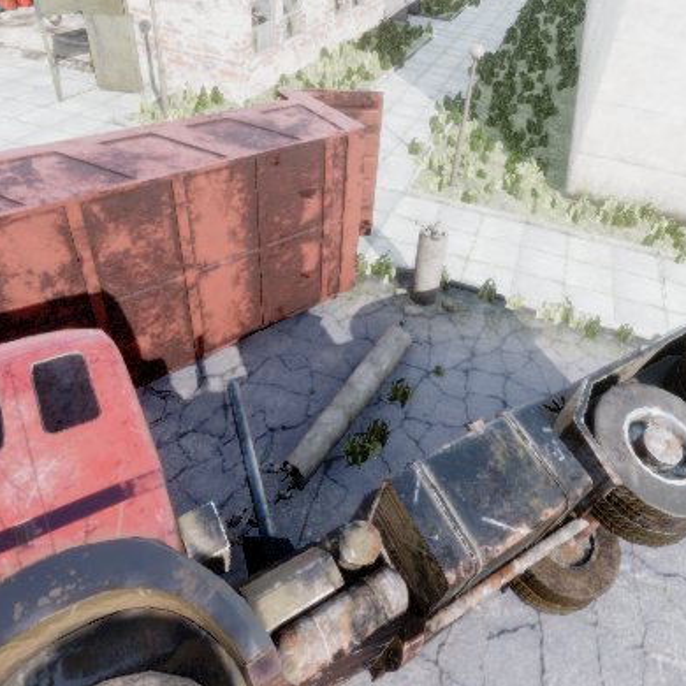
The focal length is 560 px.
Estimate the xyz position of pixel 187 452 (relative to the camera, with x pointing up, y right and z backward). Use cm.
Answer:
(-133, -193, -784)

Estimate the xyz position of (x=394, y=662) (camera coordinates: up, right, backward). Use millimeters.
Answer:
(-2473, 455, -4835)

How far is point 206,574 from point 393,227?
935cm

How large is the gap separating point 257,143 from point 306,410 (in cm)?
379

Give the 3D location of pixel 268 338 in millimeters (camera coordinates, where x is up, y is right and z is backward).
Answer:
(136, -1144, -9386)

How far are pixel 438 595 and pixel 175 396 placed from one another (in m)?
5.51

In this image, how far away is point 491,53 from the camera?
20.9 meters

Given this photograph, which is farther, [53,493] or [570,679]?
[570,679]

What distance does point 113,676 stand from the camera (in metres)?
3.47

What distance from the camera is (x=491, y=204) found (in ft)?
42.5

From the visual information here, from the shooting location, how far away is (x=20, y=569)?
3.63 m

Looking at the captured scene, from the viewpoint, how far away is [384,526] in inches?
176

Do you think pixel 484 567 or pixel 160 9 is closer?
pixel 484 567

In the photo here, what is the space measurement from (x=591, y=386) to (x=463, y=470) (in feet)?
5.56

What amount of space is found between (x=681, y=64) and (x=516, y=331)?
709cm

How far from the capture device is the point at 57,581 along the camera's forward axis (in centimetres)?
356

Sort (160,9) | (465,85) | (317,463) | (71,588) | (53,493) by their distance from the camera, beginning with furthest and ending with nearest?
1. (465,85)
2. (160,9)
3. (317,463)
4. (53,493)
5. (71,588)

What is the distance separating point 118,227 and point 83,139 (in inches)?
56.7

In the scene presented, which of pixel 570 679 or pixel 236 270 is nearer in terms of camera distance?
pixel 570 679

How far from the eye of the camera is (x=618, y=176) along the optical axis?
12.5 metres

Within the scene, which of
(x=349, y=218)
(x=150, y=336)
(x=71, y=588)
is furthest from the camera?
(x=349, y=218)

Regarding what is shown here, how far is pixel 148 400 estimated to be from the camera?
8.41 meters

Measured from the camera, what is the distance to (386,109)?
17006 millimetres
